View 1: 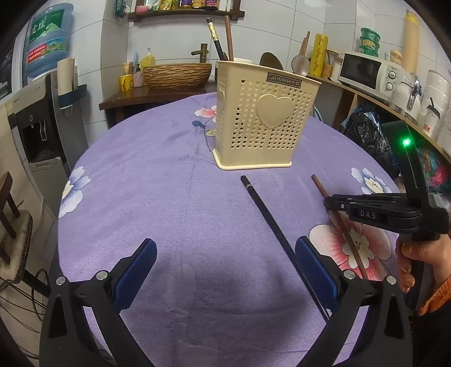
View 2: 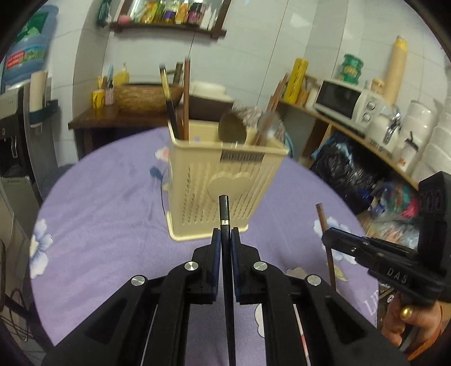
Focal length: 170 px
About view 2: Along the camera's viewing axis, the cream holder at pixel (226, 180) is 19.6 centimetres out.
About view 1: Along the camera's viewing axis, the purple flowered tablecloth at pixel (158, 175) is 23.1 centimetres out.
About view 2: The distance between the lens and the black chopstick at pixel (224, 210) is 12.0 centimetres.
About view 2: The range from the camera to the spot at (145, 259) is 20.1 centimetres.
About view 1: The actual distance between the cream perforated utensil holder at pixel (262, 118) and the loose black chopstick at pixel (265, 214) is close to 12.3 centimetres.
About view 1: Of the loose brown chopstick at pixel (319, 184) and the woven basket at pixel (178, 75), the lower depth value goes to the loose brown chopstick.
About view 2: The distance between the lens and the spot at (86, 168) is 30.1 centimetres.
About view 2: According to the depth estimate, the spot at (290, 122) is 128.7 centimetres from the camera.
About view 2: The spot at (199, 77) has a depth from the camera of 99.1 centimetres.
